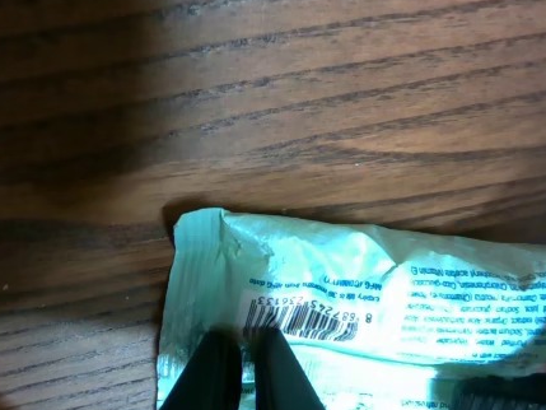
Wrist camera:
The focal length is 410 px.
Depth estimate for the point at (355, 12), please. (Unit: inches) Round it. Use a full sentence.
In camera coordinates, the point at (355, 12) has a depth of 3 in.
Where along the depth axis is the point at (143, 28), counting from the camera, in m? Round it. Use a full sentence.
The distance from the camera to the point at (143, 28) is 0.06 m.
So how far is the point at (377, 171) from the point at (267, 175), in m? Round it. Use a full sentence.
The 3D distance between the point at (377, 171) and the point at (267, 175) comes to 0.03 m.
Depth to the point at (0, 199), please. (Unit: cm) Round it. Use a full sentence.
In this image, the depth of the point at (0, 199) is roughly 7 cm.
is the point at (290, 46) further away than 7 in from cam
No
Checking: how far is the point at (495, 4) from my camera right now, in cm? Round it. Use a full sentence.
The point at (495, 4) sits 9 cm from the camera.
